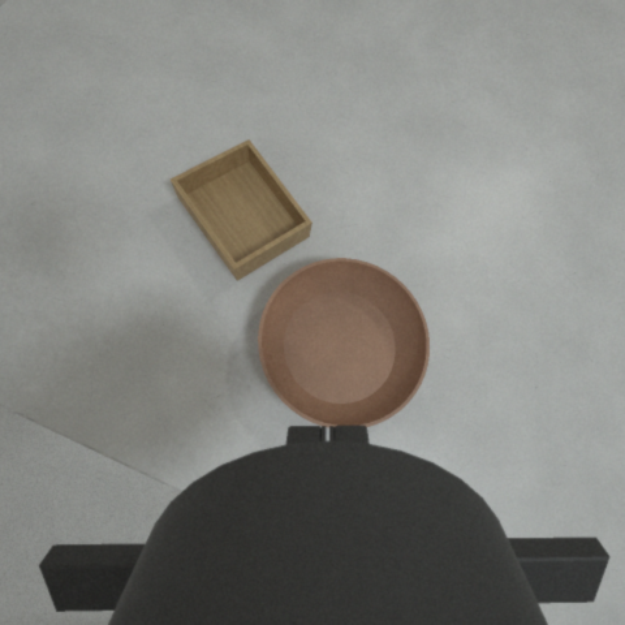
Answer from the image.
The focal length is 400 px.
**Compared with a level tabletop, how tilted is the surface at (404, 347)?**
50 deg.

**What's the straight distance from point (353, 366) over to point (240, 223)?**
14.7 centimetres.

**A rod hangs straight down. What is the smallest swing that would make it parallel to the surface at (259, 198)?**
90 deg.

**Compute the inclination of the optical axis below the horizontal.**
74 deg.

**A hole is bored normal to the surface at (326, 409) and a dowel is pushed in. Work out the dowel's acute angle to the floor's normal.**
51 deg.

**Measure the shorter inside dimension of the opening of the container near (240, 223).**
6.3 centimetres.

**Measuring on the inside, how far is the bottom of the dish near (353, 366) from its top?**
2.6 centimetres.

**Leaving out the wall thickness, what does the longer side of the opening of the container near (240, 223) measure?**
8.0 centimetres.

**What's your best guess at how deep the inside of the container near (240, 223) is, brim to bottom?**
2.2 centimetres.

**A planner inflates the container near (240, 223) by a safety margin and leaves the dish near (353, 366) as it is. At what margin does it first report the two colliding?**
2.7 centimetres.

